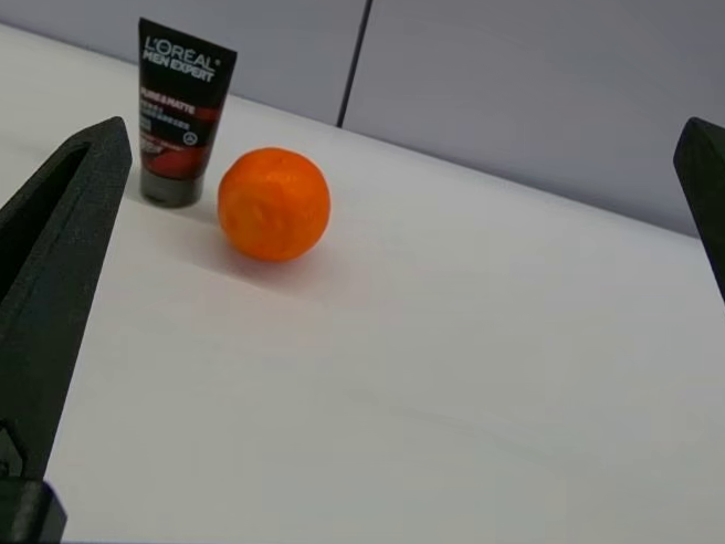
Query: What would you say the width of the orange is? Tell me briefly.
Result: 7.0 cm or so.
Query: how far between the tube @ <187, 65> and the orange @ <275, 201>
Tell me briefly.
Result: Around 10.5 cm.
